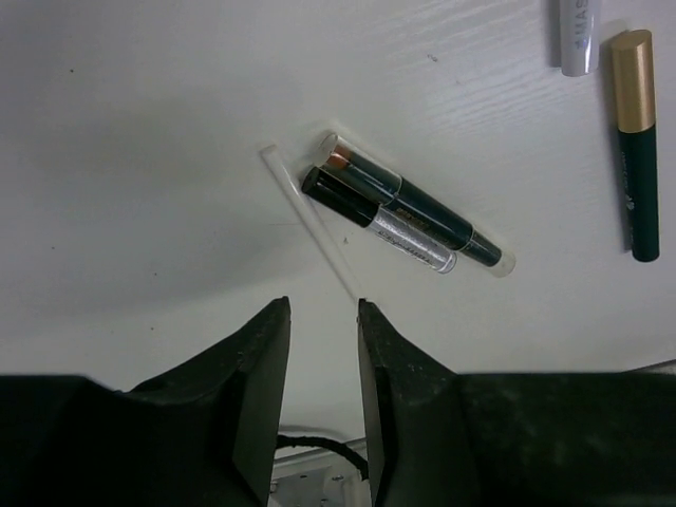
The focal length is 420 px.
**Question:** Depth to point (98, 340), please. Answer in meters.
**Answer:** 0.239 meters

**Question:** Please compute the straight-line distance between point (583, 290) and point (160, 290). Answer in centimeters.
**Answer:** 25.2 centimeters

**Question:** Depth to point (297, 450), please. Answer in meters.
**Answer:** 0.351 meters

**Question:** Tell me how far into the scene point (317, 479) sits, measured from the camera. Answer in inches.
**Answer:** 14.1 inches

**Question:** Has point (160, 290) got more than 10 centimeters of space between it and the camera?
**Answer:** yes

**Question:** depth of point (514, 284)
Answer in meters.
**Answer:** 0.247 meters

